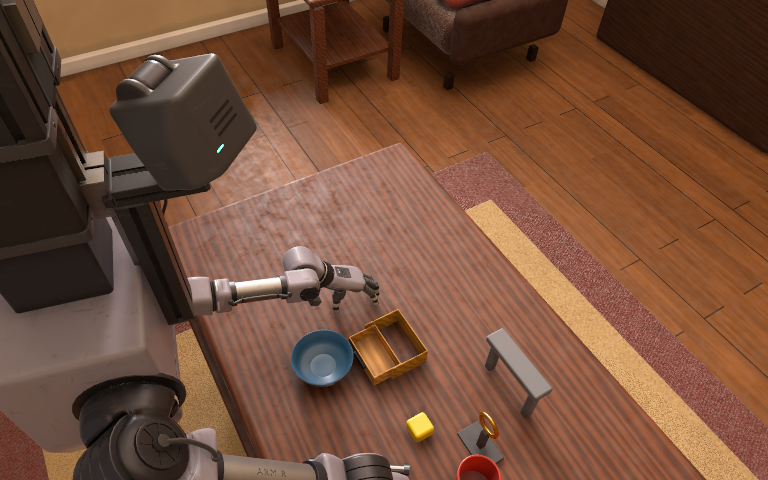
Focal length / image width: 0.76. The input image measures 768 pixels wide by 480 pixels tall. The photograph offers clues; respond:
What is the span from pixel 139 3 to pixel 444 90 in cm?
191.5

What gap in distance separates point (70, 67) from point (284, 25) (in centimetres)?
128.3

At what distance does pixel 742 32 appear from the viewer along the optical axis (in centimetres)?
306.7

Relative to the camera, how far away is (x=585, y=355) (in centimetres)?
149.3

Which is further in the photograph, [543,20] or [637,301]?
[543,20]

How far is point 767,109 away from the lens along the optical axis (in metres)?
3.10

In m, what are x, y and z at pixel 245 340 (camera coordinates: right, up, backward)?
(-0.352, -0.256, -1.492)

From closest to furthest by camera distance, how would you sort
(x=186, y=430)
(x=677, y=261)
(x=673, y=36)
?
(x=186, y=430)
(x=677, y=261)
(x=673, y=36)

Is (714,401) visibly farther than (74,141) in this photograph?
Yes

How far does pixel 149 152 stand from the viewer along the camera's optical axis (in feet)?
1.81

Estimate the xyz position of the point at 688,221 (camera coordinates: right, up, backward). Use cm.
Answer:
(149.3, 9.1, -287.7)

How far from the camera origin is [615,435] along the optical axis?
136.0 centimetres

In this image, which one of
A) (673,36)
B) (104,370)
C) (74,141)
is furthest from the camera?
(673,36)

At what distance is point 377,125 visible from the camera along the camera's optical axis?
3281mm

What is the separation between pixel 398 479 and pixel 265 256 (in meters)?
0.90

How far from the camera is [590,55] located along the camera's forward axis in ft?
12.48

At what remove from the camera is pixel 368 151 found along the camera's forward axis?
3.14m

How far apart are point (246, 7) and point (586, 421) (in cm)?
350.1

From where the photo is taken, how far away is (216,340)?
4.887 ft

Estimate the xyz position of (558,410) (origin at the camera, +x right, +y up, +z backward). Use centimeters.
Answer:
(41.5, -40.6, -139.6)

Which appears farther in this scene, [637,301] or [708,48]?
[708,48]

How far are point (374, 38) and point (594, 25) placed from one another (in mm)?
1640

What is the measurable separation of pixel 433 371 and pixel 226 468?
0.80m
